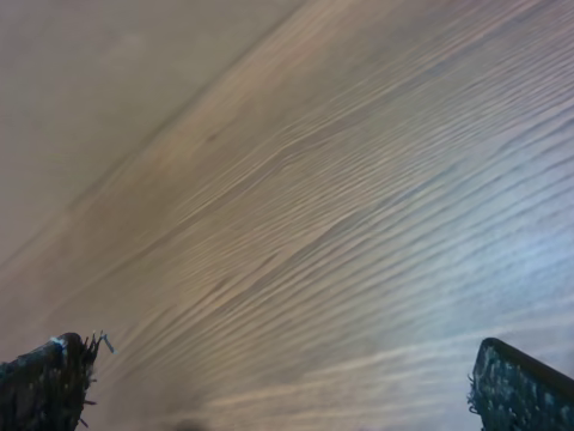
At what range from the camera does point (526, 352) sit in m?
0.259

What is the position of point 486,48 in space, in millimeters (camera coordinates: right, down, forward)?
(161, -135, 310)

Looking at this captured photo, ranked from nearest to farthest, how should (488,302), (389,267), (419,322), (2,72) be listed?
1. (488,302)
2. (419,322)
3. (389,267)
4. (2,72)

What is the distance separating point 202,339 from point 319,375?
155 millimetres

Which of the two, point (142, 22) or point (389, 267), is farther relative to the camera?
point (142, 22)

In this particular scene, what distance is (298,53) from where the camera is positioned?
429 mm

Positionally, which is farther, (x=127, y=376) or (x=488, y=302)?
(x=127, y=376)

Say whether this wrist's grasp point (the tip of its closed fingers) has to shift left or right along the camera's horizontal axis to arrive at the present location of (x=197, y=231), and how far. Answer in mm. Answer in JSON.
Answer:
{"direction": "left", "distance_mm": 109}

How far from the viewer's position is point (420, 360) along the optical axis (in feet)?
0.981

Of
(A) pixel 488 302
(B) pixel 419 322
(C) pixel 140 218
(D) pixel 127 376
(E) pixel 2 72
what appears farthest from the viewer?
(C) pixel 140 218

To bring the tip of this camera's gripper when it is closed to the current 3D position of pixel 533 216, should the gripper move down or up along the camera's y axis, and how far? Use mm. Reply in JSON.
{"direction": "up", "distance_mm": 34}

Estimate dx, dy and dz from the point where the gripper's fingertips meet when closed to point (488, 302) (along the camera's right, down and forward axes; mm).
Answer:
(145, 28, 184)

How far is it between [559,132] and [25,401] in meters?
0.325

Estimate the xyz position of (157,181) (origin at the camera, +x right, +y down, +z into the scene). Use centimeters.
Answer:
(-18.2, -4.8, 54.6)

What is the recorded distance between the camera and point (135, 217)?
1.845 ft

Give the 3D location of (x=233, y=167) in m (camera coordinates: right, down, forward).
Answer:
(-0.063, -0.057, 0.459)

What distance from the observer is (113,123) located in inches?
21.34

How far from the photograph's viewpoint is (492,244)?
0.283 meters

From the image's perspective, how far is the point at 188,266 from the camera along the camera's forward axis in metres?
0.476

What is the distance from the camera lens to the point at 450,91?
0.322m

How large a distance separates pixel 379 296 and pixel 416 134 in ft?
0.464

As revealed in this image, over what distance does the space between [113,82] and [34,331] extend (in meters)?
0.491

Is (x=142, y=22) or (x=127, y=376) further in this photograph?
(x=127, y=376)

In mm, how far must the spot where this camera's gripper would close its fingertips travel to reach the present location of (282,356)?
297

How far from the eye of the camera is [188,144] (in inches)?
20.42

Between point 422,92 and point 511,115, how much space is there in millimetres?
75

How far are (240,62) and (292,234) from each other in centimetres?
23.8
